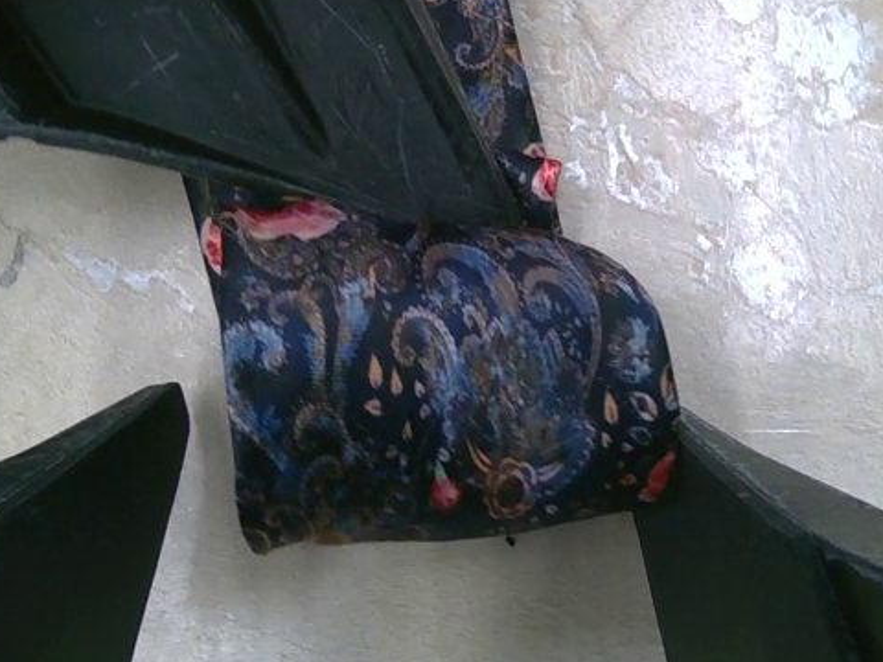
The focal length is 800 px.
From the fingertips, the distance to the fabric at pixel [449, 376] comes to 1.5 inches.
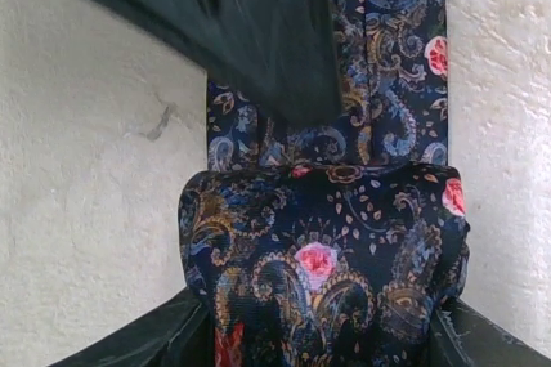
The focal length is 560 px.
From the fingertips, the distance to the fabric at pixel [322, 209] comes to 1.4 inches.
